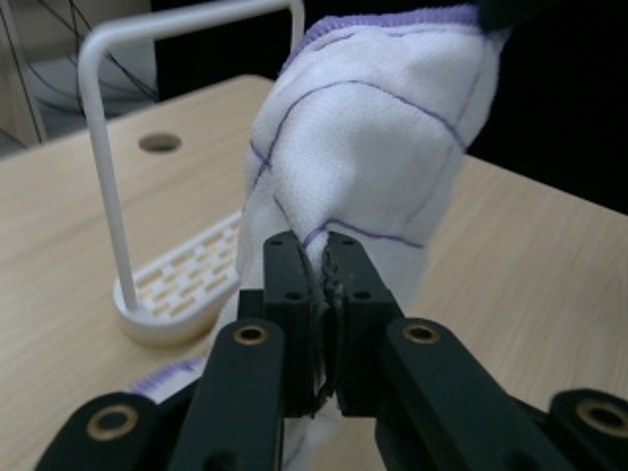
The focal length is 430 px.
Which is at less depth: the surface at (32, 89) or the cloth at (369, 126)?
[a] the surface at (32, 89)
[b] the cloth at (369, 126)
b
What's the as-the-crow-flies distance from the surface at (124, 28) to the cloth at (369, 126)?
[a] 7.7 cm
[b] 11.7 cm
b
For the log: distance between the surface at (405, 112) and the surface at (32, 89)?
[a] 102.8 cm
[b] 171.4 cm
b
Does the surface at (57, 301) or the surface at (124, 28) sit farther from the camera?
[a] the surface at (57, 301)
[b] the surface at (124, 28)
a
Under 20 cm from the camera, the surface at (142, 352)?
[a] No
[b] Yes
a
